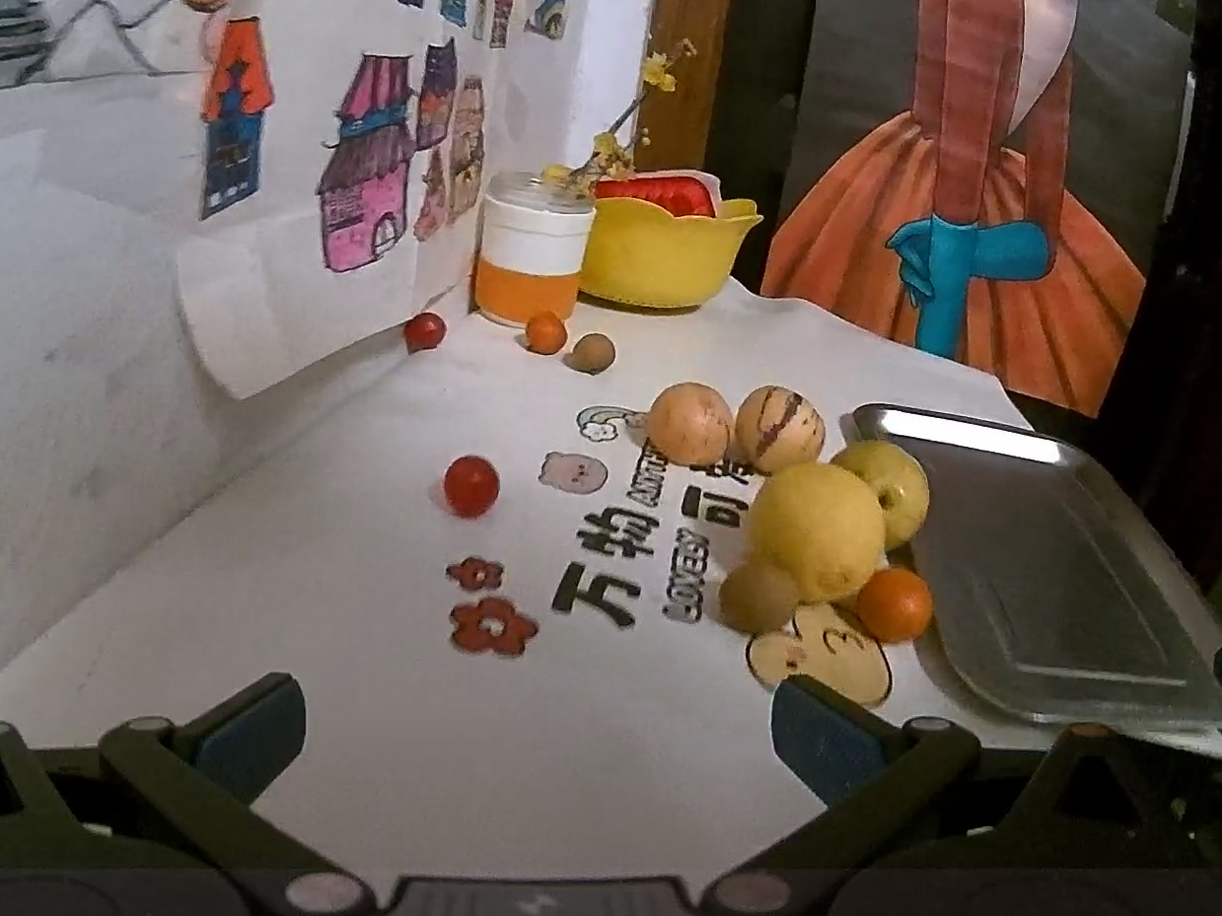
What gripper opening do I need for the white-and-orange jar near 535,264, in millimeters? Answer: around 79 millimeters
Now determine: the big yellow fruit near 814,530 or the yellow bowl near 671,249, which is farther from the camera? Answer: the yellow bowl
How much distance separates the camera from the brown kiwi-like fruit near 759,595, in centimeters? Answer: around 26.3 centimeters
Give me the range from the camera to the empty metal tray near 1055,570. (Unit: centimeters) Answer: around 33.3 centimeters
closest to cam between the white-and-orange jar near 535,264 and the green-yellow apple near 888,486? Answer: the green-yellow apple
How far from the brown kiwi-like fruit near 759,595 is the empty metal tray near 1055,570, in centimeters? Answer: around 21.8 centimeters
